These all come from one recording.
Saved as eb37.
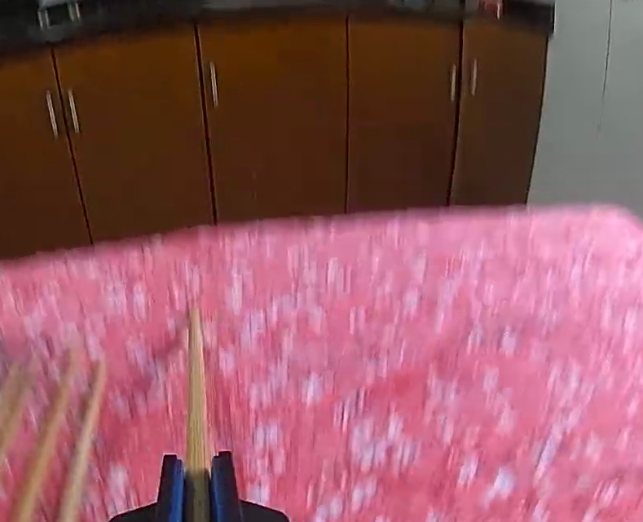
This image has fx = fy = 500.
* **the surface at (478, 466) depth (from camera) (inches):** 8.5
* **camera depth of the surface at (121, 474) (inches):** 7.7
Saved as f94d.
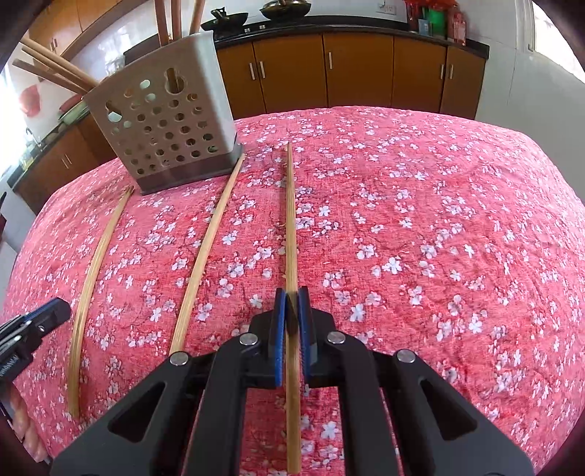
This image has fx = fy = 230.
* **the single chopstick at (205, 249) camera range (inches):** 6.2
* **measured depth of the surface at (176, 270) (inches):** 6.0
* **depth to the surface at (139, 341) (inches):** 4.7
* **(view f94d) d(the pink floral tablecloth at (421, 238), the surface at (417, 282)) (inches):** 1.4
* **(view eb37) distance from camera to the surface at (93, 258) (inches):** 13.9
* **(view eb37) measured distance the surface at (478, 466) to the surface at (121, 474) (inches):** 6.5
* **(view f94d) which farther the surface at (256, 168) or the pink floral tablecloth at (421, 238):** surface at (256, 168)
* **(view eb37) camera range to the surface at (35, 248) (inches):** 53.7
